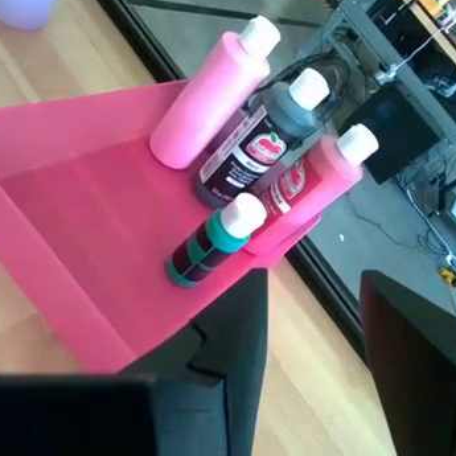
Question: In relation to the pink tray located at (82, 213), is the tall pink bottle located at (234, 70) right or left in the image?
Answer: right

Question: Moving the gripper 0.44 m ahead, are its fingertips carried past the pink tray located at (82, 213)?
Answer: yep

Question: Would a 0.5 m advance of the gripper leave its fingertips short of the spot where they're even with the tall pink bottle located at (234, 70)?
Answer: nope

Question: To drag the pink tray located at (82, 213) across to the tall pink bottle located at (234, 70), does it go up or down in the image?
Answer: up

